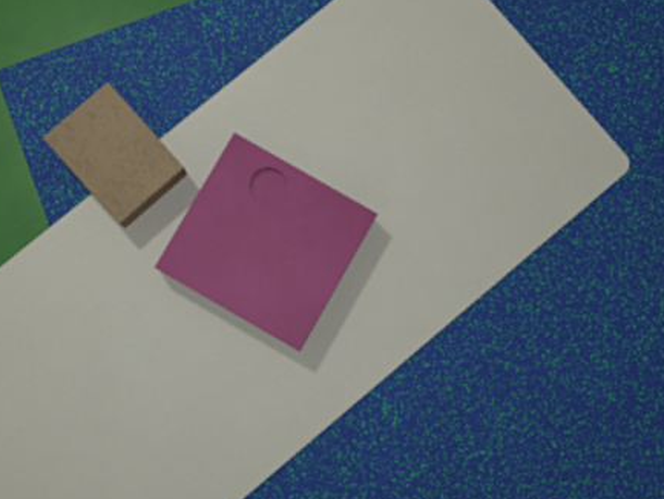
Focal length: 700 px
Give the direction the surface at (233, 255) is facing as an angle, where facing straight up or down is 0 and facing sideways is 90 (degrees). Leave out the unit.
0
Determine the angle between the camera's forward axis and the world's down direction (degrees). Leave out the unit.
8
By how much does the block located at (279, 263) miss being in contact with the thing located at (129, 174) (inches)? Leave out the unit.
0.8
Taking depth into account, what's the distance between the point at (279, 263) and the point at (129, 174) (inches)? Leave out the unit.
5.7
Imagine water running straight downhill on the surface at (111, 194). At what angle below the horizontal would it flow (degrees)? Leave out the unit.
0
